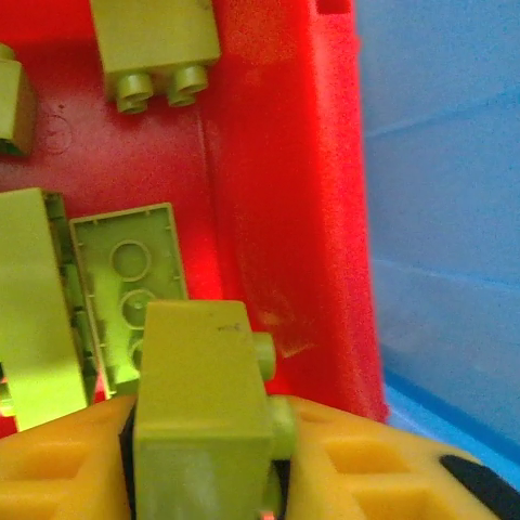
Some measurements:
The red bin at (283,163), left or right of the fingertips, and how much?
Right: 0.016 meters
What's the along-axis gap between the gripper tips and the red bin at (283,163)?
~0.020 meters
